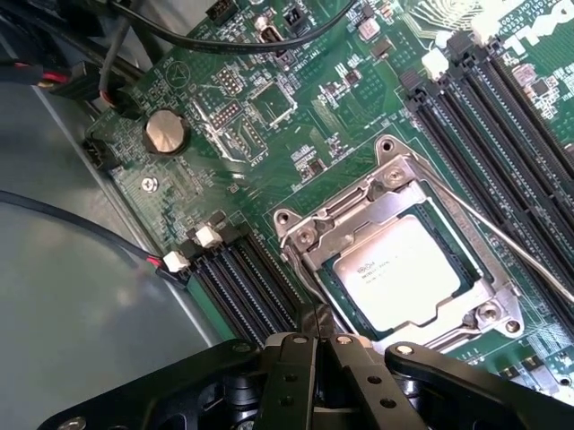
Tell me if the spot at (476, 246) is beyond 22 centimetres from the camera. (Y/N)
Answer:
N
Camera-to-spot at (253, 409) range? (in centimetres) Digits only.
Answer:
10.0
Is the spot at (42, 220) nearer to the camera than the spot at (312, 137), or the other way round?
Answer:
spot at (42, 220)
